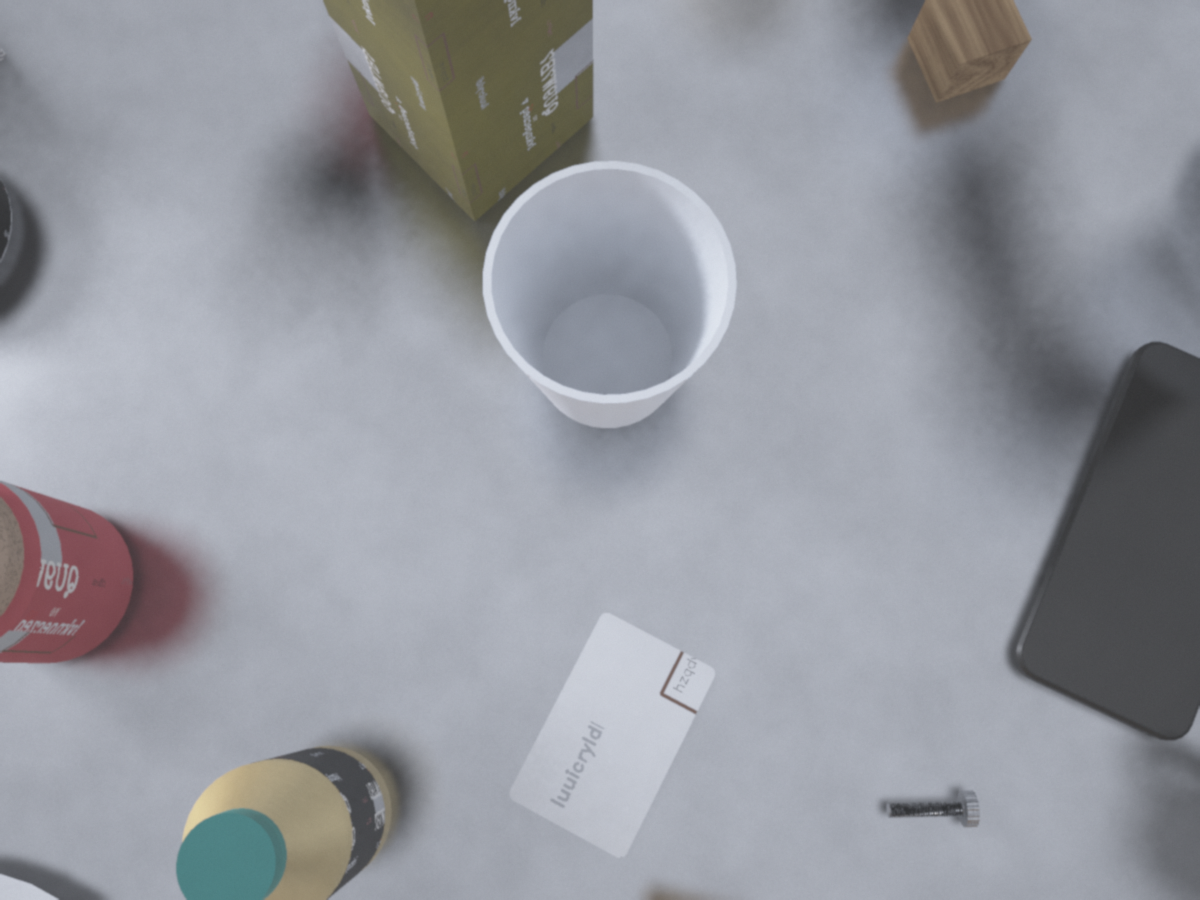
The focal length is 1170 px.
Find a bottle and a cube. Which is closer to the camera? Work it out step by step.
Bottle: pixel (285, 828), depth ≈ 37.1 cm
Cube: pixel (967, 43), depth ≈ 50.7 cm
Comparison: 37.1 < 50.7
Closer: bottle
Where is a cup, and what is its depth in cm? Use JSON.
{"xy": [609, 288], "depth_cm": 51.2}
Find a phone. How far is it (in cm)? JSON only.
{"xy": [1129, 560], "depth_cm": 49.1}
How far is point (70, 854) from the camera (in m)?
0.48
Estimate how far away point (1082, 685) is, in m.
0.48
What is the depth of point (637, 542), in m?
0.50
